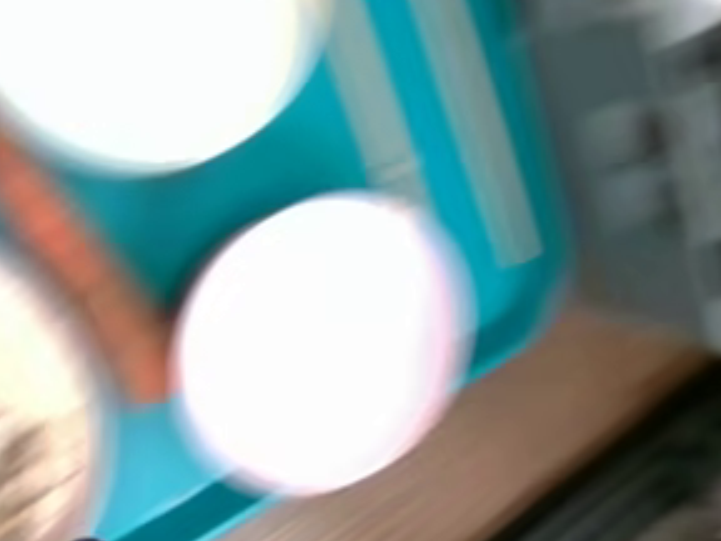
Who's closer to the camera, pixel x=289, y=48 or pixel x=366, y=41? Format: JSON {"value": "pixel x=289, y=48"}
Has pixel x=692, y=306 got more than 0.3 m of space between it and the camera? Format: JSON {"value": true}
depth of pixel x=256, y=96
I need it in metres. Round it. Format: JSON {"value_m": 0.29}
